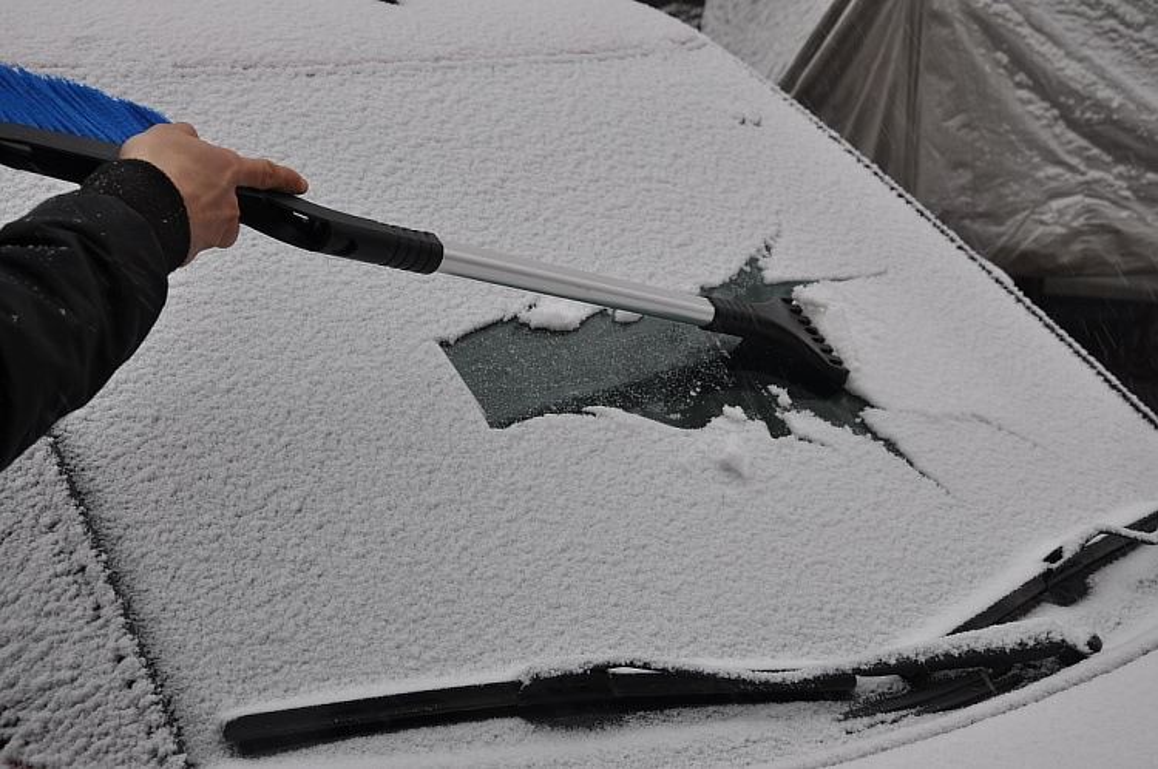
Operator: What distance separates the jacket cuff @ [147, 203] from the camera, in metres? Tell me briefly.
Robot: Somewhere near 1.12 meters.
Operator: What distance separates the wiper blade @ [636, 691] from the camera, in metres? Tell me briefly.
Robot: Somewhere near 1.27 meters.
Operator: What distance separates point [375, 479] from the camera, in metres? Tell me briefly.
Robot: Somewhere near 1.34 meters.
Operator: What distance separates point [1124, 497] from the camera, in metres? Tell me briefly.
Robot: Somewhere near 1.64 meters.
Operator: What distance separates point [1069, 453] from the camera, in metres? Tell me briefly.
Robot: Somewhere near 1.67 meters.
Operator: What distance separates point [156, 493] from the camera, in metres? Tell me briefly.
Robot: Somewhere near 1.27 meters.
